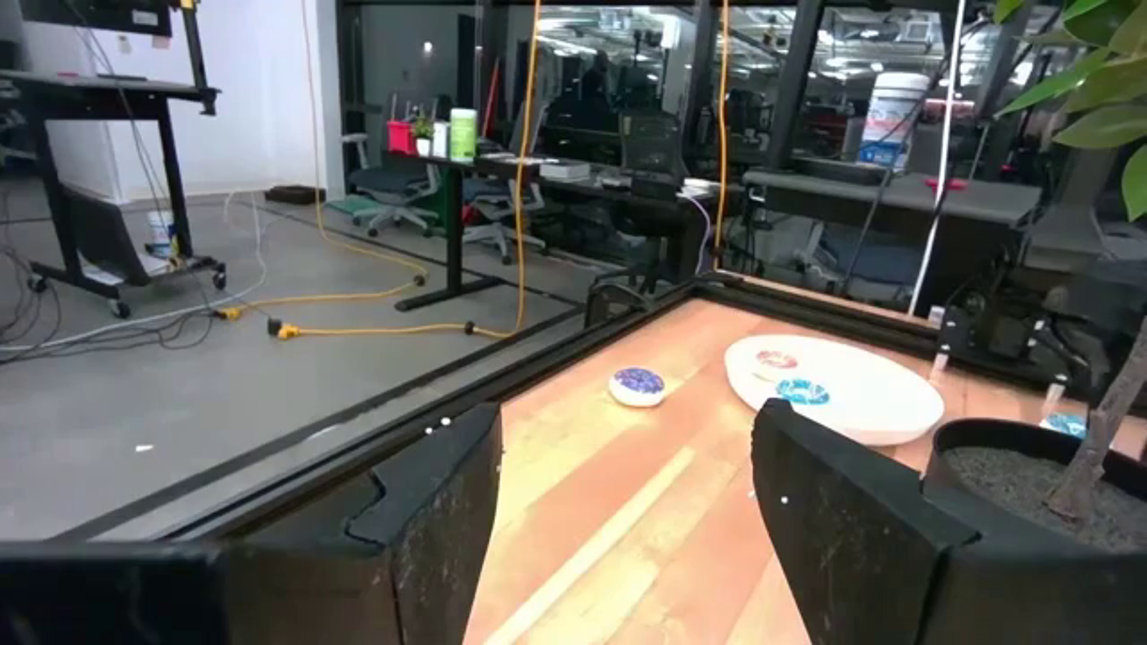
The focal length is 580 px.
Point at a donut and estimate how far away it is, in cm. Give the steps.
Position in the image: (635, 384)
Endpoints: (610, 387), (664, 387)
Apparent size = 664 - 610 = 54 px
Actual size: about 4.9 cm
Distance = focal length * actual size / apparent size = 580 * 4.9 / 54 = 52.6 cm
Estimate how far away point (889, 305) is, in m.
0.94
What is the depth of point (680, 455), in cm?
44.9
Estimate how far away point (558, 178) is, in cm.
222.8
